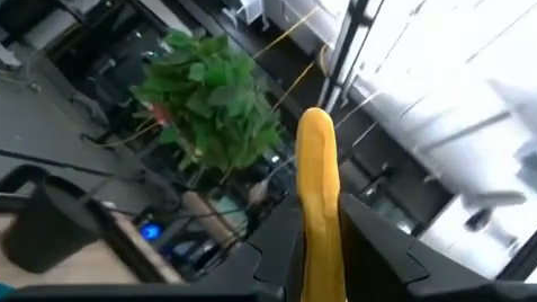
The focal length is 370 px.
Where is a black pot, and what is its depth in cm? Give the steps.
Pixel: (53, 229)
Opposite edges: (23, 208), (80, 249)
Size in the image = sqrt((80 - 23)**2 + (249 - 208)**2) = 70 px
Physical size ~ 9.3 cm
Depth = focal length * physical size / size in the image = 370 * 9.3 / 70 = 49.2 cm
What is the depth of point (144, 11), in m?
4.885
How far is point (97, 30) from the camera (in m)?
4.936
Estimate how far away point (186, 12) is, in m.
4.826
